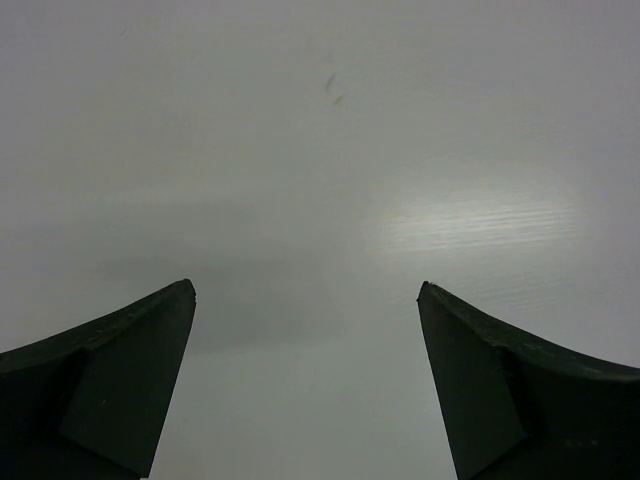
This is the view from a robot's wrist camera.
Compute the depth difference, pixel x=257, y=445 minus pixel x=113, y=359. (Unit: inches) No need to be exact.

10 inches farther.

